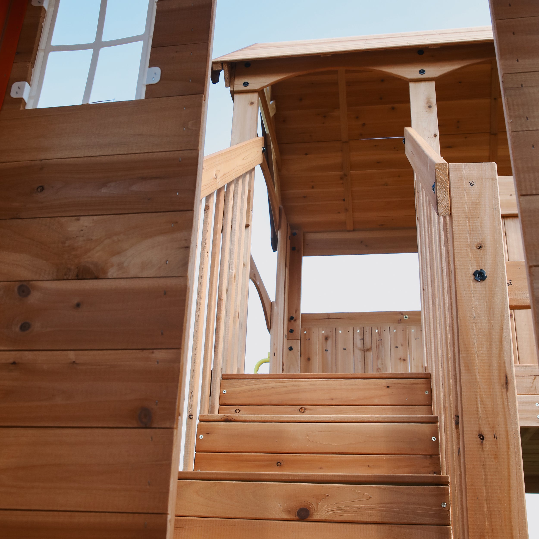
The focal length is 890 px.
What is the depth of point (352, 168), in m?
4.446
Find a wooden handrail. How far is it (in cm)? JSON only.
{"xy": [429, 171], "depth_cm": 206.7}
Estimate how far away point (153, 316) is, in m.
1.644
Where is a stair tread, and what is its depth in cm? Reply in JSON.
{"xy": [316, 476], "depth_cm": 195.8}
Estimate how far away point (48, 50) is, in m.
1.955
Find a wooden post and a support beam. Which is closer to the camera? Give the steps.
Wooden post: pixel (198, 339), depth: about 228.5 cm
Support beam: pixel (345, 150), depth: about 430.4 cm
Compare the depths: 228.5 < 430.4
Answer: wooden post
